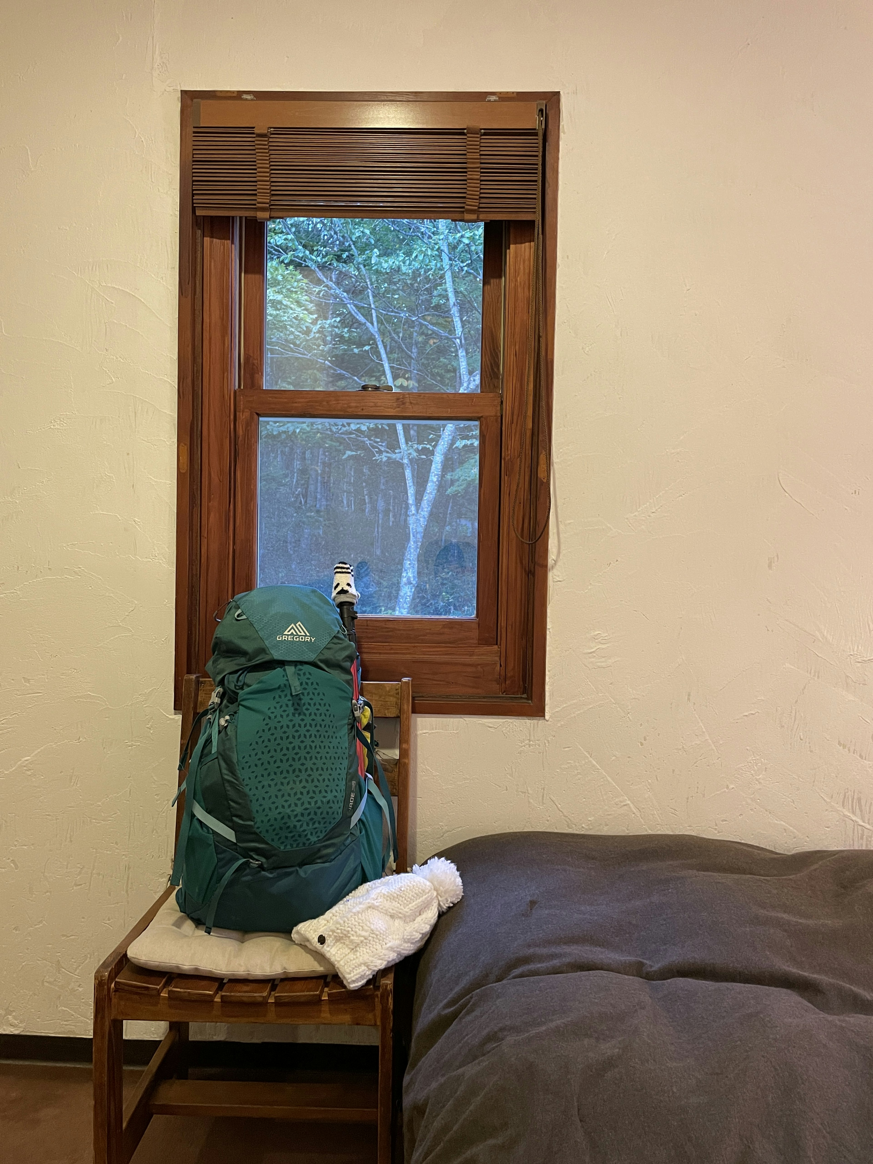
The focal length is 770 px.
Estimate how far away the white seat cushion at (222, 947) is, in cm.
125.9
